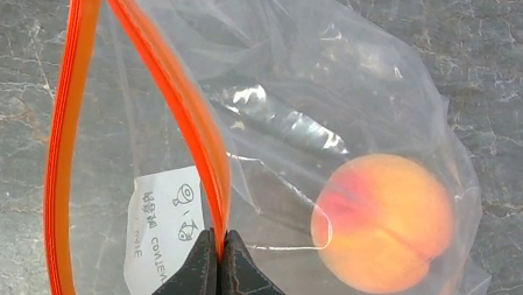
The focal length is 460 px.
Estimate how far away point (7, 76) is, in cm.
31.8
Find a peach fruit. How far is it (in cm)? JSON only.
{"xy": [382, 217], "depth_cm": 32.4}
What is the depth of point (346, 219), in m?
0.323
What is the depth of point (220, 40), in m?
0.332
